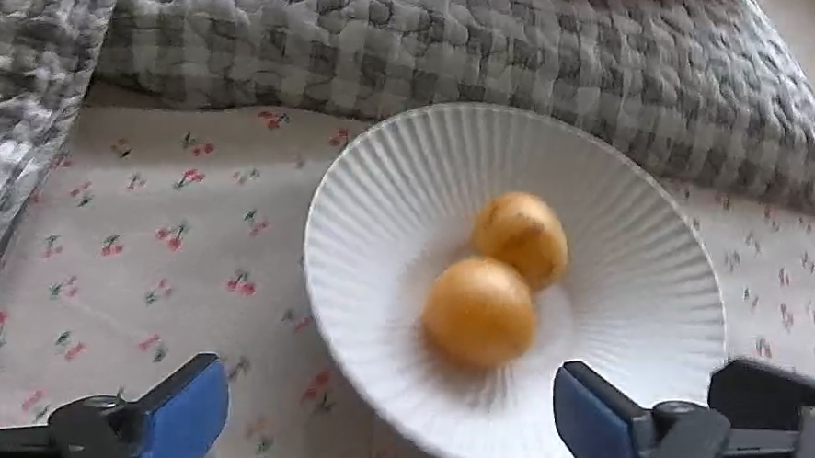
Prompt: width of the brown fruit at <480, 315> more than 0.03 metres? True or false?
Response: True.

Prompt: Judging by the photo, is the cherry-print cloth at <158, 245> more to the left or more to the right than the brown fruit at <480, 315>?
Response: Left.

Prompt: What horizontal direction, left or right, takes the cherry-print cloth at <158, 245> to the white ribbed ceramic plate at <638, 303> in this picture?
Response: Right.

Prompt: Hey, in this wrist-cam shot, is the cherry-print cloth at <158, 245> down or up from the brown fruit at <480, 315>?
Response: Up.

